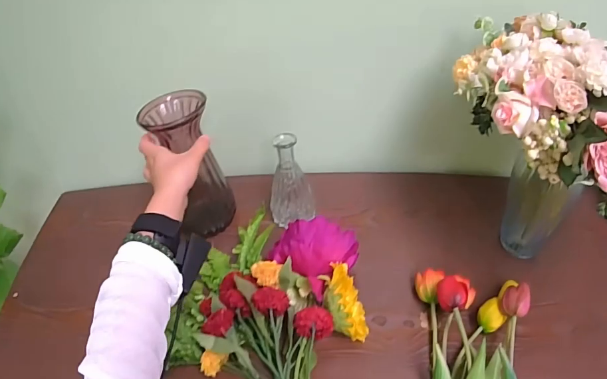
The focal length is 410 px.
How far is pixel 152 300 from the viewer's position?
0.335 meters

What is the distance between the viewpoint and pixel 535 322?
1.556 feet

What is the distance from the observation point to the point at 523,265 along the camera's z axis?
559 mm

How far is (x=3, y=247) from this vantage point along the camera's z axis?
643 millimetres

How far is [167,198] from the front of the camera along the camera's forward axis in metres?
0.421

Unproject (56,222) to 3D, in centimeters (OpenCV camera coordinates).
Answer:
(-47.4, 4.3, 68.4)

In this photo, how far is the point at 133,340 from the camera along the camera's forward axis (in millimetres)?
295

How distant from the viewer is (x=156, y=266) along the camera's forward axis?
0.358 meters

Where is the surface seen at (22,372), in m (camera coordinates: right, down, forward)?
(-0.420, 0.248, 0.452)

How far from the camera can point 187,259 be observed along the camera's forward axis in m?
0.427

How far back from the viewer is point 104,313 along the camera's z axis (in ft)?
1.007

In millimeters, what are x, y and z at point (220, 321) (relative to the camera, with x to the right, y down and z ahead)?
(-96, 149, 443)
